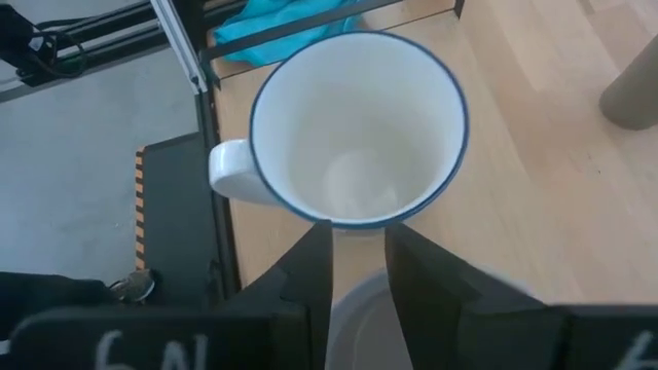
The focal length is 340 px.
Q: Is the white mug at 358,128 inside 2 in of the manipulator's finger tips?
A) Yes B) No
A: B
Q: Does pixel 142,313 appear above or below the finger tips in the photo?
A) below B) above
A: A
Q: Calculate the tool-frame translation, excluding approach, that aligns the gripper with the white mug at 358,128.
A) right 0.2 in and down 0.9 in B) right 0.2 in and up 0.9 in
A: B
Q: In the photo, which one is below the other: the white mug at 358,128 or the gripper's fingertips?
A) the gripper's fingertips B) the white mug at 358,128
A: A
